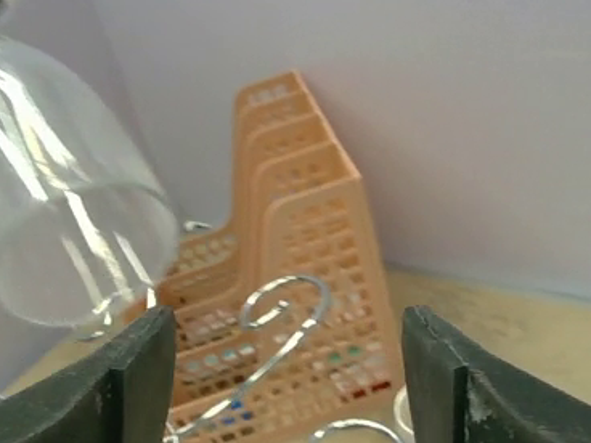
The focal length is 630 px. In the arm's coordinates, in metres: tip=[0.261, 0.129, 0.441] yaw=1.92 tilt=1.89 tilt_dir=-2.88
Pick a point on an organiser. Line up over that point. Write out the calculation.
Organiser: at (302, 217)
Where the gripper would land: below the image
Gap right in the image ~ -0.038 m
Gap up in the image ~ 0.348 m
Image right, in the arm's axes = (cos(yaw), sin(yaw)) = (cos(1.92), sin(1.92)) = (-0.342, 0.940)
Image up, in the arm's axes = (-sin(yaw), cos(yaw)) = (-0.940, -0.342)
Move = gap right * image right + gap up * image up = -0.038 * (-0.342, 0.940) + 0.348 * (-0.940, -0.342) = (-0.314, -0.155) m
Target = tip + move = (0.261, 0.129) + (-0.314, -0.155) = (-0.053, -0.026) m
Length of the move = sqrt((-0.314)**2 + (-0.155)**2) = 0.350 m
Lined up already (within 0.02 m)? 0.350 >= 0.02, so no
